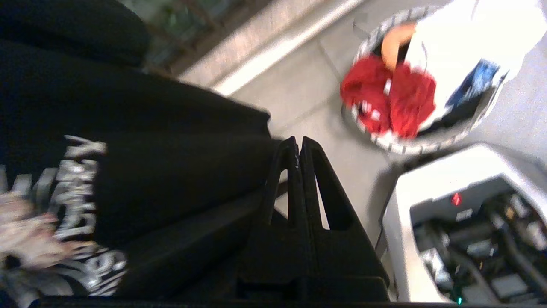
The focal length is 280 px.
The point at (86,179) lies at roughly 24.8 cm from the camera.
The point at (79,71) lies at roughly 27.7 cm from the camera.
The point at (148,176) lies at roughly 30.0 cm from the camera.
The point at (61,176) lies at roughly 23.5 cm from the camera.
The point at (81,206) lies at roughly 23.9 cm from the camera.
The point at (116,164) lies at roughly 27.5 cm from the camera.
